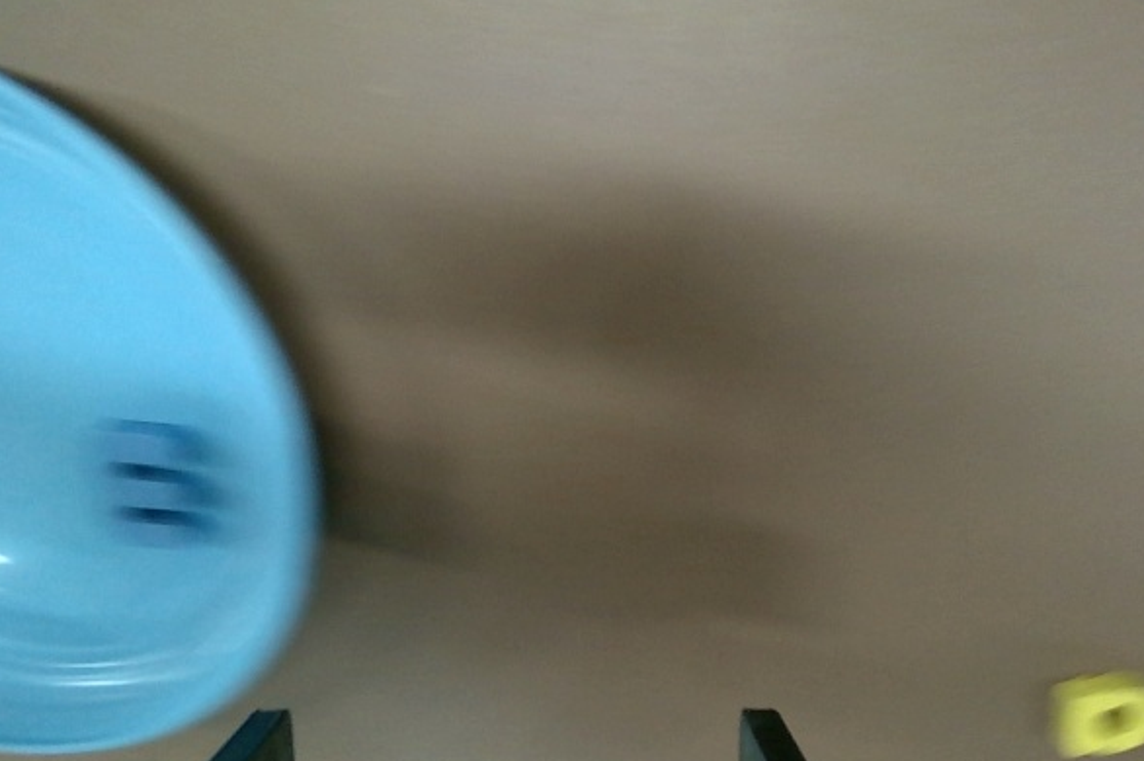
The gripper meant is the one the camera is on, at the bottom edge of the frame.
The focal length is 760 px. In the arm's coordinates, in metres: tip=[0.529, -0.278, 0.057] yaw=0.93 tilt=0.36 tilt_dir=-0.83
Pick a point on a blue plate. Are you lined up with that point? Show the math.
Blue plate: pixel (53, 256)
Where the gripper would land: (544, 565)
Error right in the image ≈ -0.118 m
Error up in the image ≈ 0.090 m
Image right, in the arm's axes = (cos(yaw), sin(yaw)) = (cos(0.93), sin(0.93)) = (0.598, 0.802)
Image up, in the arm's axes = (-sin(yaw), cos(yaw)) = (-0.802, 0.598)
Move = error right · image right + error up · image up = -0.118 · (0.598, 0.802) + 0.090 · (-0.802, 0.598) = (-0.143, -0.041) m
New position = tip + move = (0.529, -0.278) + (-0.143, -0.041) = (0.386, -0.319) m
Distance to move = √((-0.143)² + (-0.041)²) = 0.149 m
Lined up (within 0.02 m)? 0.149 ≥ 0.02, so no
